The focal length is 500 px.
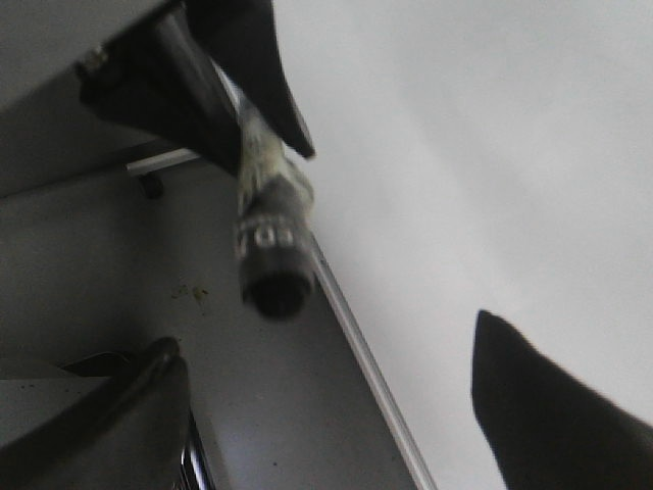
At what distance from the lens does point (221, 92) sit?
172 millimetres

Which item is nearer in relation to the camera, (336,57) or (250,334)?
(336,57)

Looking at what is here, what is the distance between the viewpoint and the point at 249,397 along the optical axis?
103.3cm

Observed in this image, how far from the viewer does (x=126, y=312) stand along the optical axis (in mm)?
1091

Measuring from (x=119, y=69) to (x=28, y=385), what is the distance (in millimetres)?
622

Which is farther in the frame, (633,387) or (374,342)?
(374,342)

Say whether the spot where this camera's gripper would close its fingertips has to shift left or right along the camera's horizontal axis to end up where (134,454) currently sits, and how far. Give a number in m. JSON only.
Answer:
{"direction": "left", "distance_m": 0.035}

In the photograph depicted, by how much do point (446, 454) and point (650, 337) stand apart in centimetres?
16.7

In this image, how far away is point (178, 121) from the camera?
163mm

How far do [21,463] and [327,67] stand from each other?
419 mm

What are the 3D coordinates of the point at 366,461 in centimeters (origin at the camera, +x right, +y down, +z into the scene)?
(8.6, 45.3, 100.4)

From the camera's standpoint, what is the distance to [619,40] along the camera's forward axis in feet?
0.914

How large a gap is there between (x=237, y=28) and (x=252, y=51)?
0.010 m

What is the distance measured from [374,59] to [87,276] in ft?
3.082

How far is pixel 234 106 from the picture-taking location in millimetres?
198

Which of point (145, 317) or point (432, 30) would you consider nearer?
point (432, 30)

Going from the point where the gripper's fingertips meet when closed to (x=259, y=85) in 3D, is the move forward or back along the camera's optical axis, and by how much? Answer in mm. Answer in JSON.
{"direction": "forward", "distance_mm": 45}

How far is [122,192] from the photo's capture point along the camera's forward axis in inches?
48.04

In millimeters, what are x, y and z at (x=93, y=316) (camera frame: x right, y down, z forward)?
(-490, 178, 1079)

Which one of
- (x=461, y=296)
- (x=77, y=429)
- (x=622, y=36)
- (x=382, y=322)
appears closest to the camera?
(x=77, y=429)

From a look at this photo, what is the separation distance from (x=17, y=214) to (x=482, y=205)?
115.9 centimetres

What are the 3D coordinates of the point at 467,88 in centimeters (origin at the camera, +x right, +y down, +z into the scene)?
(9.9, -9.9, 34.5)

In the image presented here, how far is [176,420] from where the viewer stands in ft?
0.344

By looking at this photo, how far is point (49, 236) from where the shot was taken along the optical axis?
1.154 m

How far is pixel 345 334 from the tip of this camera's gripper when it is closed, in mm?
324

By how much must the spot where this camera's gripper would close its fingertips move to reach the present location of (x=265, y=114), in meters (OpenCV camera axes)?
(-0.023, -0.073, 0.058)

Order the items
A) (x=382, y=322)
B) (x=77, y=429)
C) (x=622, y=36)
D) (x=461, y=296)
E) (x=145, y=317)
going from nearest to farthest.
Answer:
(x=77, y=429) < (x=622, y=36) < (x=461, y=296) < (x=382, y=322) < (x=145, y=317)
